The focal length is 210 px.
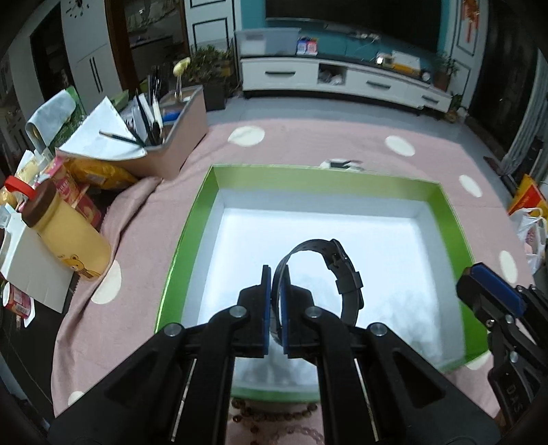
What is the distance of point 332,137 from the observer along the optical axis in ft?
1.252

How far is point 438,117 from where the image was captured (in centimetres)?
156.4

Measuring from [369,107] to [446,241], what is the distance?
1807 millimetres

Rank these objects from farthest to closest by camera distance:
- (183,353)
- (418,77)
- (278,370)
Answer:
(418,77) > (278,370) > (183,353)

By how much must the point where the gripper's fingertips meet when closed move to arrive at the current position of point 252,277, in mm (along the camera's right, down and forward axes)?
(-22, 29, 84)

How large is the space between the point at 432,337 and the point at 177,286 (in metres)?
0.265

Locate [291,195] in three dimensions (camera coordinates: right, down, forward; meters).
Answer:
(0.020, -0.024, 0.243)

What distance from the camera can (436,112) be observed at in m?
1.531

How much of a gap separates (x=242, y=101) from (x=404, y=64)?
164.1 cm

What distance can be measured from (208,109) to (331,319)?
1.742 meters

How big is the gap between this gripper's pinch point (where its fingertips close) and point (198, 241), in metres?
0.096

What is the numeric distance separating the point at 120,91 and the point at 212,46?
1.257m

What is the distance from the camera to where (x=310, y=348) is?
0.063 meters

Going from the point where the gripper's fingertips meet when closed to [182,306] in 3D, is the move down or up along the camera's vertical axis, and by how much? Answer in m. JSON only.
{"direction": "down", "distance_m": 0.040}

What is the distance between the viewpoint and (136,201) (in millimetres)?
265

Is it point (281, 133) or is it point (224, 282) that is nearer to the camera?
point (224, 282)

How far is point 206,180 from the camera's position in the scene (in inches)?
7.96

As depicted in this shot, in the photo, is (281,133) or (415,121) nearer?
(281,133)

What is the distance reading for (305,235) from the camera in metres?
0.245

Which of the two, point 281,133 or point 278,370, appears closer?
point 278,370

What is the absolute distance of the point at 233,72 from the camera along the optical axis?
1.479 meters

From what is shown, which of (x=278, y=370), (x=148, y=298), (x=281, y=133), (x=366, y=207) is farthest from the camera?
(x=281, y=133)

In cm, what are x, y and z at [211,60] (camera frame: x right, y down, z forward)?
(-52.2, -129.5, 133.5)

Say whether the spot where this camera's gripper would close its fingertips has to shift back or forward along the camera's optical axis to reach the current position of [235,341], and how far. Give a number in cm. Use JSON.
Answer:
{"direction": "back", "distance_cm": 6.5}

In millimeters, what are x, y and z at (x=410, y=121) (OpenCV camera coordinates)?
(1228, -859, 1456)

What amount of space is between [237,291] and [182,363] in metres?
0.149

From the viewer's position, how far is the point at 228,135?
391 mm
